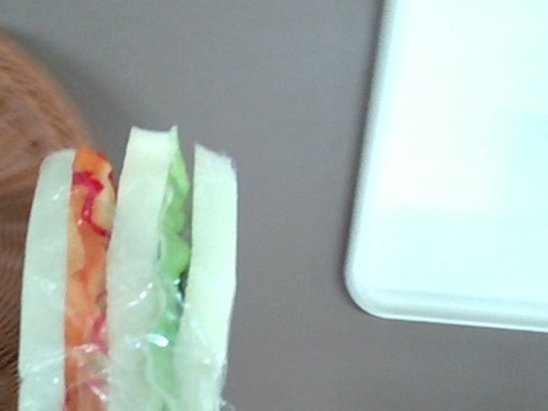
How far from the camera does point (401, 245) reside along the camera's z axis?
0.42m

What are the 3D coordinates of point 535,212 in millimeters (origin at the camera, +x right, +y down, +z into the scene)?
(180, 6, 429)

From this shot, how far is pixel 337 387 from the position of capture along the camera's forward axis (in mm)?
434

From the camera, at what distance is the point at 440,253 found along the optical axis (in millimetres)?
426

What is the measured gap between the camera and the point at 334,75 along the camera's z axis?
402 millimetres

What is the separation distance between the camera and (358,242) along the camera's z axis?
0.42m

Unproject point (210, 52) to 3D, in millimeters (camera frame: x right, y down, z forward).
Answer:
(-42, -98, 391)

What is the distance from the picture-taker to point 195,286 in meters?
0.12

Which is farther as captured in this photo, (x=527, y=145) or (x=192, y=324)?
(x=527, y=145)

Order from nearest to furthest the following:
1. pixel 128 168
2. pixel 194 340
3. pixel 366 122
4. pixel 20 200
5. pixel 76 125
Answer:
pixel 194 340, pixel 128 168, pixel 76 125, pixel 20 200, pixel 366 122

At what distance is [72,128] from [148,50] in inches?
3.30

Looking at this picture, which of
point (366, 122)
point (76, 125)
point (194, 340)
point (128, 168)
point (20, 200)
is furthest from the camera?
point (366, 122)

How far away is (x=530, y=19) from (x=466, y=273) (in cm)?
17.1

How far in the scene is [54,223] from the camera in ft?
0.40

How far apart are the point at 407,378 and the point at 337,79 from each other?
22.1cm

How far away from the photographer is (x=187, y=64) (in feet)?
1.28

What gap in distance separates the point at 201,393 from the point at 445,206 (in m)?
0.34

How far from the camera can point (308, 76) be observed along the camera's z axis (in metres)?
0.40

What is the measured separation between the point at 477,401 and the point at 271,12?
1.038 ft

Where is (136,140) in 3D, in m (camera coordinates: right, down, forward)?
(-0.034, -0.016, 0.144)

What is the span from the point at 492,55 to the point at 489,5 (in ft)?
0.10

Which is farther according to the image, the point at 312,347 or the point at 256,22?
the point at 312,347

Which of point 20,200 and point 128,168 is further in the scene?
point 20,200
